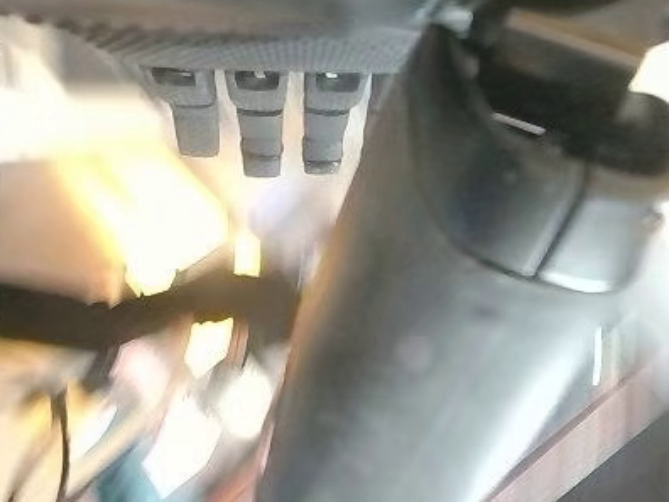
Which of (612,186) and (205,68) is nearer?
(612,186)

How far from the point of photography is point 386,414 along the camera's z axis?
0.073m

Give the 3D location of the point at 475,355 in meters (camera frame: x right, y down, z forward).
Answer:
(0.017, 0.013, 0.064)

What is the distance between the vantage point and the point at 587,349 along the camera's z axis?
0.065m

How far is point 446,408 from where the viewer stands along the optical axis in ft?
0.230

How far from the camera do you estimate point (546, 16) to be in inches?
1.97

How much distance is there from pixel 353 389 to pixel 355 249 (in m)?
0.020

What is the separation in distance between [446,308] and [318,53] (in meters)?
0.043

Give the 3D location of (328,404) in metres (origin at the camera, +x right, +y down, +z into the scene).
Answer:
(-0.001, 0.023, 0.078)

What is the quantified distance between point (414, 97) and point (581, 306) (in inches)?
1.21

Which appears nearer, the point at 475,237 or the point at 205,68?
the point at 475,237

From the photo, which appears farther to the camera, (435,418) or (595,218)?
(435,418)

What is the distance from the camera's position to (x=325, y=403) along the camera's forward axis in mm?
79

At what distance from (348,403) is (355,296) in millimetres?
17

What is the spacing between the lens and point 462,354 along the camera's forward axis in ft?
0.211

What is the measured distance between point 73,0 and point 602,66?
6.1 cm

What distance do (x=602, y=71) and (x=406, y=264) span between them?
0.029 m

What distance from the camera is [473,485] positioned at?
0.258 feet

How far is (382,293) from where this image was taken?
65 millimetres

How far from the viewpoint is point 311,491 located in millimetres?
89

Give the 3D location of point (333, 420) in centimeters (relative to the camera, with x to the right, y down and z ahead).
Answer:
(0.0, 2.5, 7.8)
